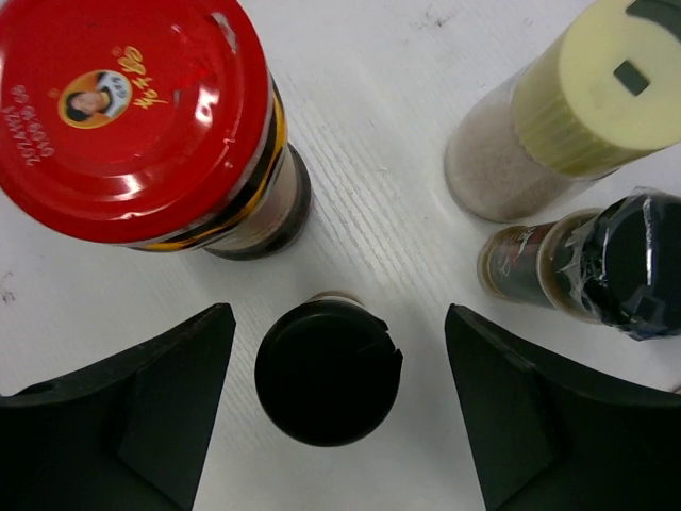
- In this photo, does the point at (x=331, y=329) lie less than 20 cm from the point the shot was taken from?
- yes
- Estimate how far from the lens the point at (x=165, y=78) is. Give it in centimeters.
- 8.5 cm
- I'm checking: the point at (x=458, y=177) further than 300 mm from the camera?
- no
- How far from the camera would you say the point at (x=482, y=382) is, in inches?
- 4.3 in
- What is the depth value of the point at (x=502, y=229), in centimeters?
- 21.5 cm
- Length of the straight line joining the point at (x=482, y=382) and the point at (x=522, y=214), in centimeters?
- 11.3 cm
